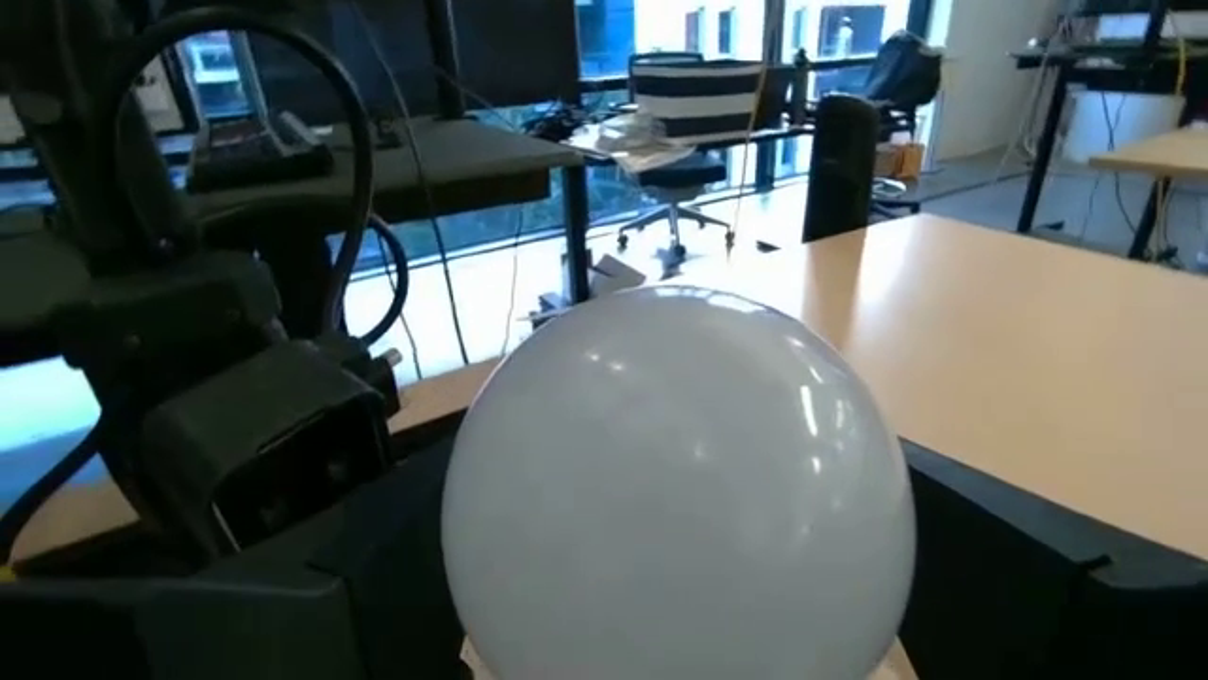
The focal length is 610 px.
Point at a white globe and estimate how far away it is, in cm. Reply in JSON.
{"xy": [676, 529], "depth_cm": 6.2}
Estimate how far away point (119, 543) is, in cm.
44.7
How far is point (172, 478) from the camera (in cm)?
14.4
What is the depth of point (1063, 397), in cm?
61.9
